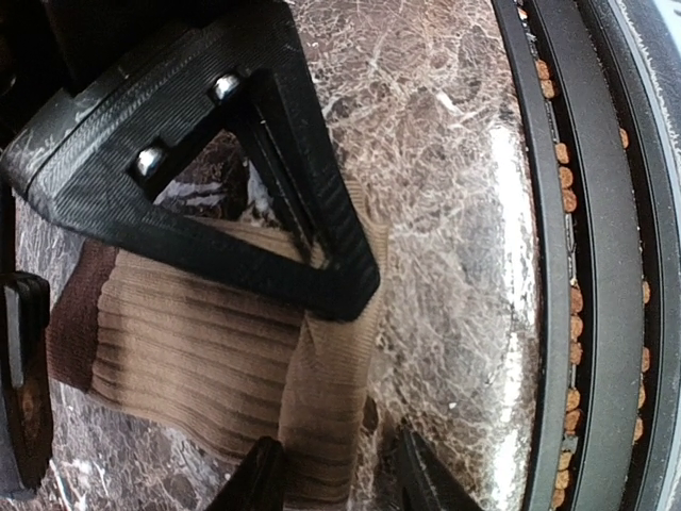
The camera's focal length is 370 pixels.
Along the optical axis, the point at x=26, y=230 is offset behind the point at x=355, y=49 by 3.6 centimeters.
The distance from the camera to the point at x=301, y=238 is 10.1 centimeters.
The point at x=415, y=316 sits 11.0 centimeters from the camera.
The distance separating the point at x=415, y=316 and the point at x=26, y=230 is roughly 21.5 centimeters.
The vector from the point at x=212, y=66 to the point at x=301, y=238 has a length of 5.3 centimeters.
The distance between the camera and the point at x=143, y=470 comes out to 12.5 centimeters.
